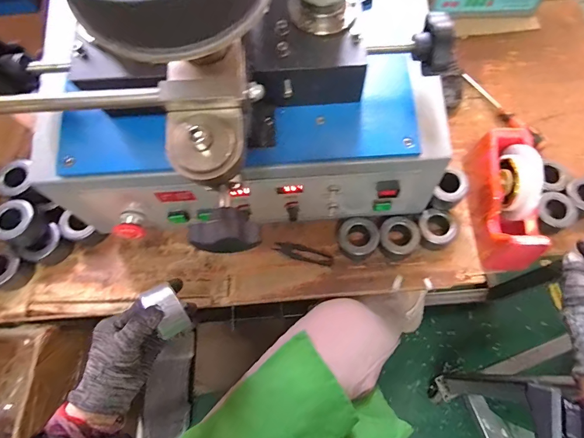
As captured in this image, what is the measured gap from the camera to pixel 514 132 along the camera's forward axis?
0.493 m

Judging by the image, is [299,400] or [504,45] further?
[504,45]

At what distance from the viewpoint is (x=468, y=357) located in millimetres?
995

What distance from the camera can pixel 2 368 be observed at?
31.24 inches

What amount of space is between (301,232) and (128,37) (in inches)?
15.01

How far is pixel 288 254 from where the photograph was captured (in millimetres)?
560

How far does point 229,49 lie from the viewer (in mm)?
305

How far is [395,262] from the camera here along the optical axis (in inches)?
21.26

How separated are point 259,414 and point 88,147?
39.5cm

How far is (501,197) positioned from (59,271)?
67.9 cm

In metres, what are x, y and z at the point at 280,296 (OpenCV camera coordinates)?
(-0.015, 0.118, 0.534)

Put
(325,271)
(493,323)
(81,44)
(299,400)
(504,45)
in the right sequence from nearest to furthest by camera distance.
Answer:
(81,44) → (299,400) → (325,271) → (504,45) → (493,323)

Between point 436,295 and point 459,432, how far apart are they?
15.41 inches

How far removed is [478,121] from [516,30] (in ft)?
0.805

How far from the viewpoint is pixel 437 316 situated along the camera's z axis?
3.576ft

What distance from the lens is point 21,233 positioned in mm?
547

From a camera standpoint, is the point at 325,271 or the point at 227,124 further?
the point at 325,271

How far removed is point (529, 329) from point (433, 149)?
0.986 meters

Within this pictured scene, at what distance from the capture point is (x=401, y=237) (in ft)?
1.788

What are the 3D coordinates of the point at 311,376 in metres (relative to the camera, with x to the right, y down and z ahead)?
(0.028, 0.207, 0.457)

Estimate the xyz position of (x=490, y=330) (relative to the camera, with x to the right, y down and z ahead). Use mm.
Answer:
(616, 347, 1022)

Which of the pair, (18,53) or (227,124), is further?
(18,53)

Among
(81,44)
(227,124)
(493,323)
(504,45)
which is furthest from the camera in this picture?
(493,323)
